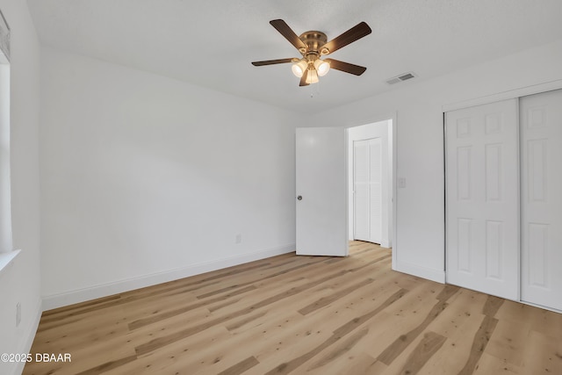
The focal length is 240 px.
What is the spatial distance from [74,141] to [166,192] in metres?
0.99

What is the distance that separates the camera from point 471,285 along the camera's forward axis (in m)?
2.63

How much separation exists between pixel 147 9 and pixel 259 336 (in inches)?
104

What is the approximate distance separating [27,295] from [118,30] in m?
2.19

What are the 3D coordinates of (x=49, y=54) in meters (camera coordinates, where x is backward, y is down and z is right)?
(-2.23, -1.26, -2.20)

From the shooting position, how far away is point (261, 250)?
12.3 ft

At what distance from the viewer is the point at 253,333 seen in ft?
6.10

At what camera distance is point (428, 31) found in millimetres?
2006

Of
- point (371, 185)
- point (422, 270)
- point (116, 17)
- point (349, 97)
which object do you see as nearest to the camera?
point (116, 17)

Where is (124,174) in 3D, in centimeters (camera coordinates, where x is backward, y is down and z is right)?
(-260, -15, -173)

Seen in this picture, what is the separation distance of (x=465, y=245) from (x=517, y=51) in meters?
2.05

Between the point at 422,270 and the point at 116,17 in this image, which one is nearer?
the point at 116,17

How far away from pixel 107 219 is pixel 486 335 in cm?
360

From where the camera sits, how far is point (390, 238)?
4.37 m

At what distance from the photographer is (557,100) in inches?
85.6

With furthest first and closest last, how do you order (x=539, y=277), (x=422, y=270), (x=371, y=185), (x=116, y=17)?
(x=371, y=185) > (x=422, y=270) > (x=539, y=277) > (x=116, y=17)

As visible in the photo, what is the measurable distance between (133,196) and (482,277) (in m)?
3.96

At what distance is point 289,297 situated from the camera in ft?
8.07

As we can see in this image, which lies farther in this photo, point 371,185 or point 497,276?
point 371,185

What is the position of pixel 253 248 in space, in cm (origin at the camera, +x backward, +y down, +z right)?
(-368, 95, -43)

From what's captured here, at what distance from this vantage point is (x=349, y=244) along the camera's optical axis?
4.68m

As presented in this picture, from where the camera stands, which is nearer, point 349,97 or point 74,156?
point 74,156

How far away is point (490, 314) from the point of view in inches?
83.4
